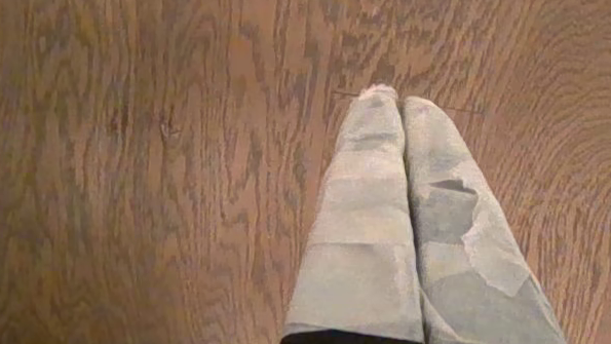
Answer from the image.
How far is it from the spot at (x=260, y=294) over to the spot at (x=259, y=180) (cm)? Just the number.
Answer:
9.9
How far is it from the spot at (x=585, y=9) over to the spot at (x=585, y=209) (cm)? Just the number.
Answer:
17.0
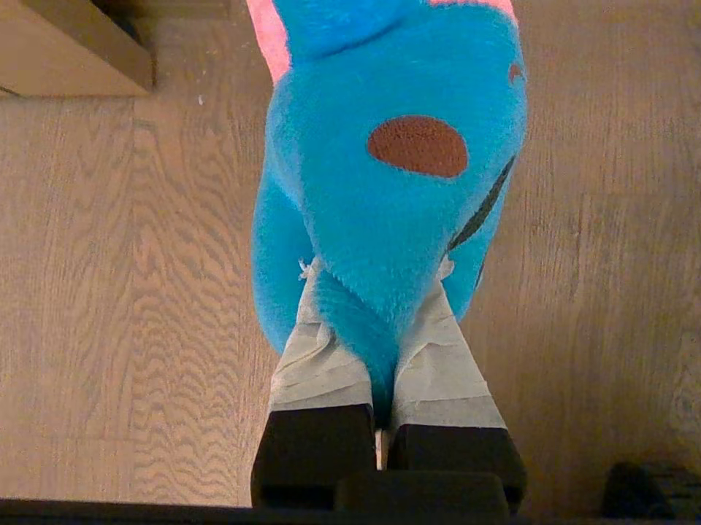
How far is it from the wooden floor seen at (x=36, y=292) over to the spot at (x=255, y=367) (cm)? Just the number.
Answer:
28.5
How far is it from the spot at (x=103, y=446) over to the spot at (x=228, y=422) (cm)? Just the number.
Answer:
16.6
